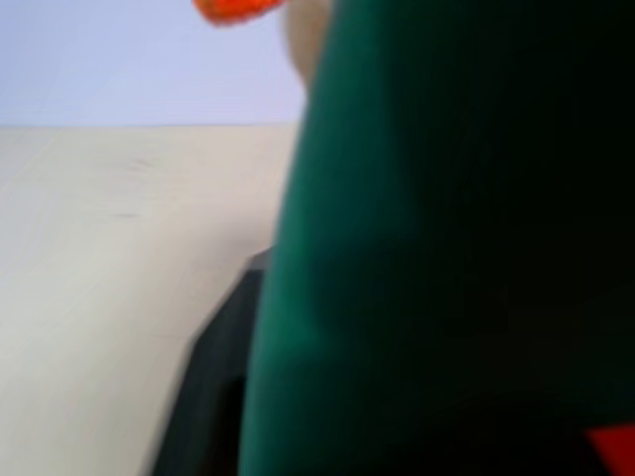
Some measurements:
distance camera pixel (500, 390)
61 mm or so.
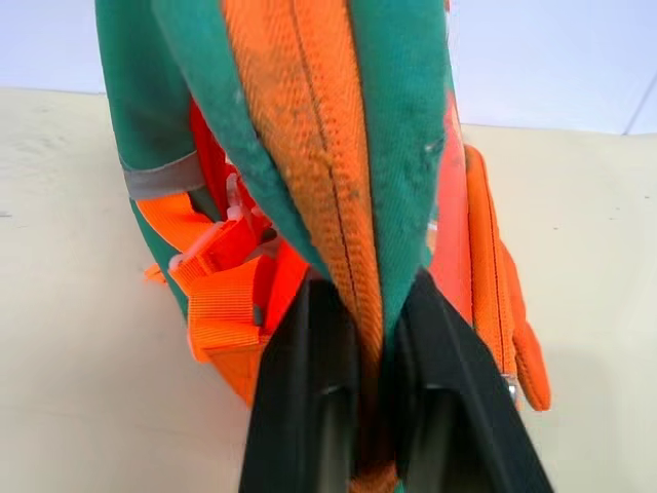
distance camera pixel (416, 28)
64 mm or so.
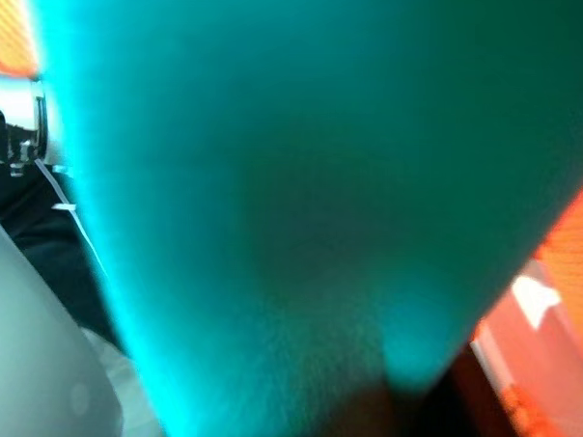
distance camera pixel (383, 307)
62 mm or so.
